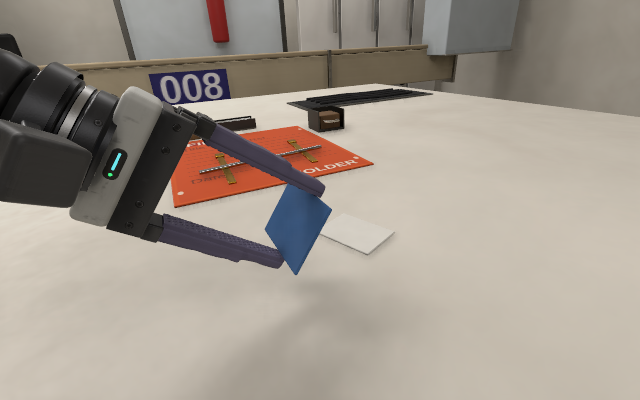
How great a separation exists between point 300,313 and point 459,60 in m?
3.573

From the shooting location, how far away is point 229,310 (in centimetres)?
28.6

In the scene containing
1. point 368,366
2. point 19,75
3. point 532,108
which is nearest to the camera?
point 19,75

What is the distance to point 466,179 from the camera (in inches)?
20.79

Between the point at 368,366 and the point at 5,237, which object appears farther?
the point at 5,237

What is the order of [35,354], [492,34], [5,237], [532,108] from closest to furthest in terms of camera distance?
1. [35,354]
2. [5,237]
3. [532,108]
4. [492,34]

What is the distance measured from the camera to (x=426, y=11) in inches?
93.30

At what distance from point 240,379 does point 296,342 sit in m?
0.048

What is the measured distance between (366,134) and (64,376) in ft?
2.393

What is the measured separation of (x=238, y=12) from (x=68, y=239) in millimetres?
2473

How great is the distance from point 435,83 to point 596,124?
300.6 centimetres

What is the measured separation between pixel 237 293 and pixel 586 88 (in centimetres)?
295.4

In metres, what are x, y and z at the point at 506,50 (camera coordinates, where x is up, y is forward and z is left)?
(1.190, 2.526, -1.485)

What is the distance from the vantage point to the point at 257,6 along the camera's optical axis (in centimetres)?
242.5

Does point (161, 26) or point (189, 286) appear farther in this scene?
point (161, 26)

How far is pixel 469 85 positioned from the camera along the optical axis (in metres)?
3.152

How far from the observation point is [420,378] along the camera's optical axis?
22.0 cm

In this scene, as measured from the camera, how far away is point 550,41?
2426 millimetres

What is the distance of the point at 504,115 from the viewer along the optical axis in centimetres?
94.8

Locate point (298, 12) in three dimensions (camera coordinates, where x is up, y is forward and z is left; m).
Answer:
(1.488, 2.518, 0.171)

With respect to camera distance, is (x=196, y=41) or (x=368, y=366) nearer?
(x=368, y=366)

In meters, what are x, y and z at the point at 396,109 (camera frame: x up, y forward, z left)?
(0.317, 1.112, -0.268)

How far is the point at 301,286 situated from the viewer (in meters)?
0.310
